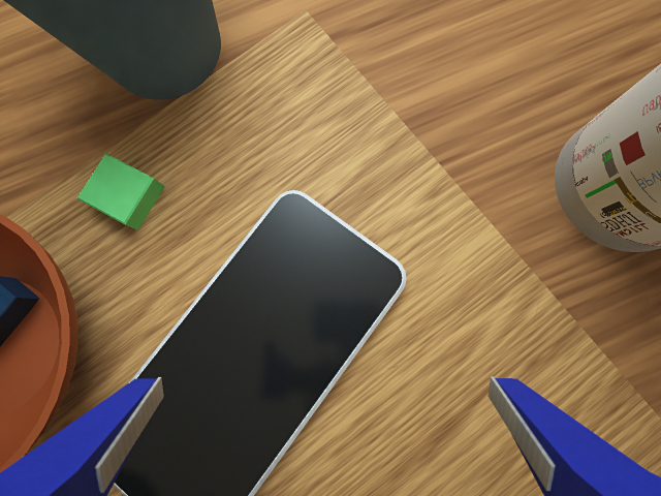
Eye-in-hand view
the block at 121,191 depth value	0.18 m
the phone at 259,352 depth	0.17 m
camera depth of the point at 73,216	0.19 m
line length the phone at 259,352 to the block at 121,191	0.09 m
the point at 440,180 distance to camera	0.19 m
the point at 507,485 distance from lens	0.16 m
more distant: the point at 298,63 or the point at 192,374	the point at 298,63
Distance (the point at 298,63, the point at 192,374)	0.16 m
